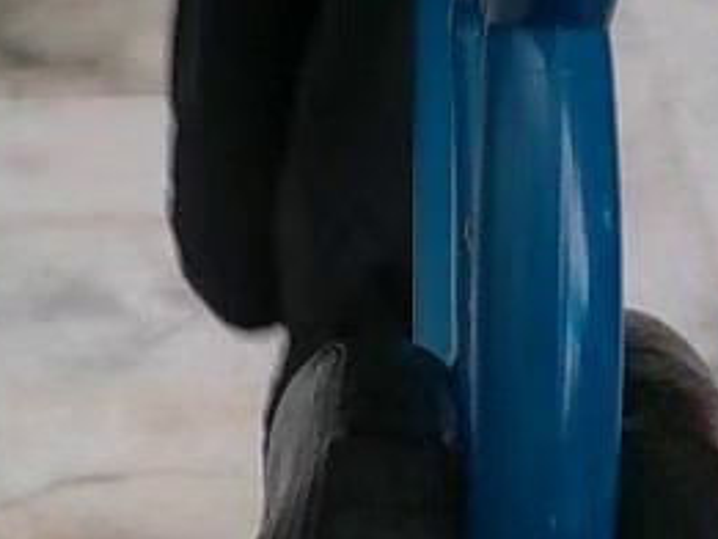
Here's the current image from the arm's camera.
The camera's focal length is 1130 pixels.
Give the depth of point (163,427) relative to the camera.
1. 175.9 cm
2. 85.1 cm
2
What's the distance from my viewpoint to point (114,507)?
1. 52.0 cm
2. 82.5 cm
2
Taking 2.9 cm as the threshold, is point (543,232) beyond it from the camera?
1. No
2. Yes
2
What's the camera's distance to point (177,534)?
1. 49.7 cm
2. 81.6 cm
2
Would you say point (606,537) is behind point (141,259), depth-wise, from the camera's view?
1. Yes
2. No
2
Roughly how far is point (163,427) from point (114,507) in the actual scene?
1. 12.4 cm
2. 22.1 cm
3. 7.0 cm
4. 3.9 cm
3
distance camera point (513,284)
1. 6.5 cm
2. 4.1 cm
1
